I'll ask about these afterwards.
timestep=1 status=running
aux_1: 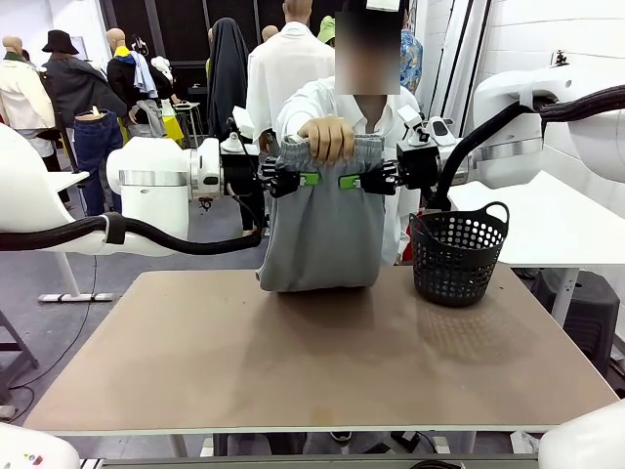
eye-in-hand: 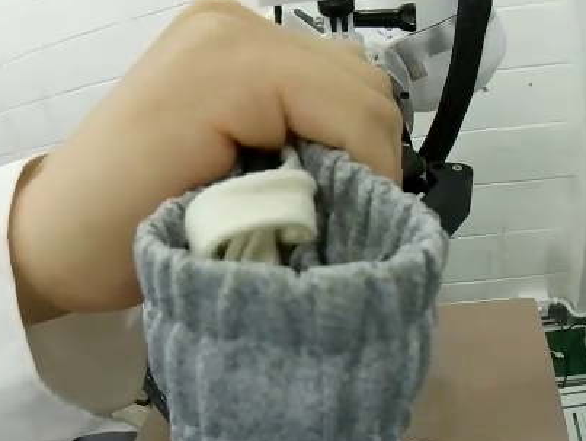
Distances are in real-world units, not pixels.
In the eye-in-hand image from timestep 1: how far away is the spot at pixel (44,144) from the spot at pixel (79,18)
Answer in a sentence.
The distance from the spot at pixel (79,18) to the spot at pixel (44,144) is 1.8 ft.
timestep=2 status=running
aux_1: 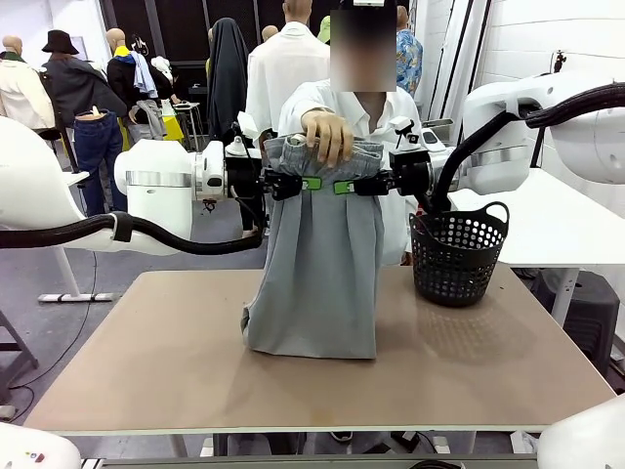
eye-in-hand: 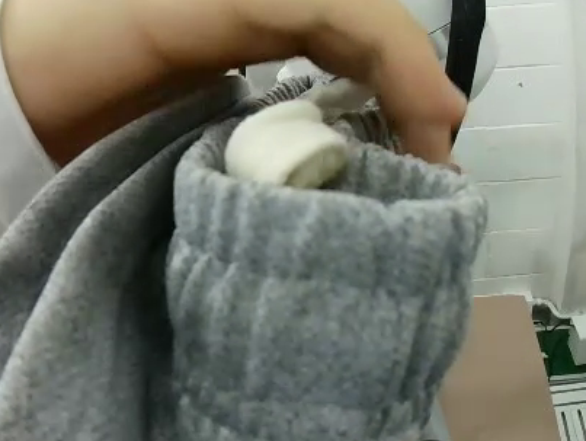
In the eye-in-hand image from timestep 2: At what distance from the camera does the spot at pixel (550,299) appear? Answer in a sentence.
The scene depth at the spot at pixel (550,299) is 6.1 ft.
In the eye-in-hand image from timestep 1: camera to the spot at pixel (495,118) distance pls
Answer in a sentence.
The distance between the lens and the spot at pixel (495,118) is 5.4 ft.
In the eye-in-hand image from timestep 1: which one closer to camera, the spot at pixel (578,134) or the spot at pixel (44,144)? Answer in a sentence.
The spot at pixel (578,134) and the spot at pixel (44,144) differ in depth, and the closer of them is the spot at pixel (578,134).
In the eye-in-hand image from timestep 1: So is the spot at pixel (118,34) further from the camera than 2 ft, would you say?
Yes
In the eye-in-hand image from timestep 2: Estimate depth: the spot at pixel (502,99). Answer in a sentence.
The scene depth at the spot at pixel (502,99) is 5.3 ft.
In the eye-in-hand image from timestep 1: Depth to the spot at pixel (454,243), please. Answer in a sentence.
The spot at pixel (454,243) sits 6.2 ft from the camera.
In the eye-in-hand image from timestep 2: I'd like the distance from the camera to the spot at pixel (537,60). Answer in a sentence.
The z-distance from the camera to the spot at pixel (537,60) is 5.0 ft.
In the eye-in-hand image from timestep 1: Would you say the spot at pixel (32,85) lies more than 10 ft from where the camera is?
No
